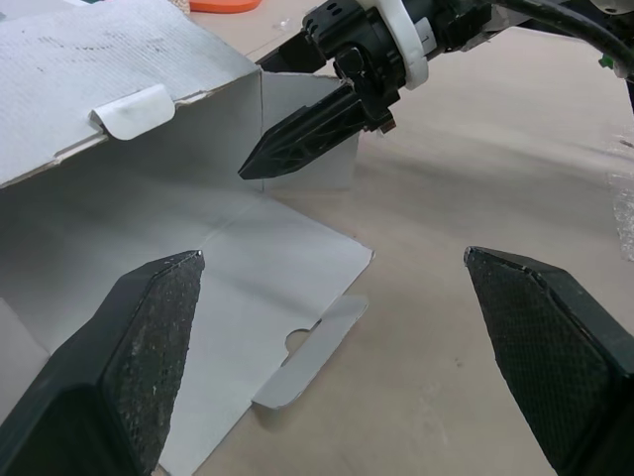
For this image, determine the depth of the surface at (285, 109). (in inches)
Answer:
around 8.5 inches
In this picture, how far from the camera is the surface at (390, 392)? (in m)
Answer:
around 0.167 metres
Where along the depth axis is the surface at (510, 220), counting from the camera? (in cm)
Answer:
around 25.4 centimetres
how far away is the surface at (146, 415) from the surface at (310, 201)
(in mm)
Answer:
around 200 millimetres
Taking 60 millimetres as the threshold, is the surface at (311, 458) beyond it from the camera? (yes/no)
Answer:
yes
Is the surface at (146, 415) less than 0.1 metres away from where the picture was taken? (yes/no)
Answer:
yes
